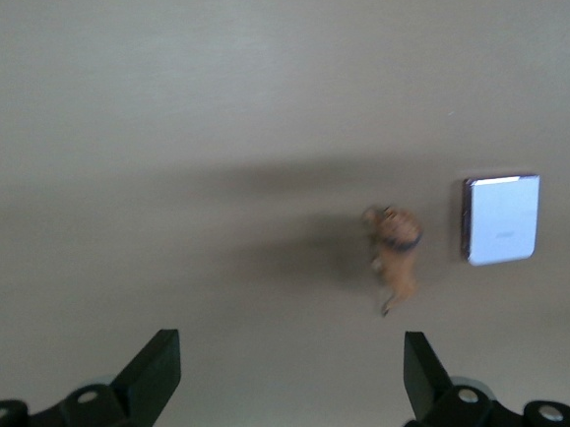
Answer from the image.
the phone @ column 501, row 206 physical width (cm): 7.8
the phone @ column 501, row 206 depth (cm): 37.5
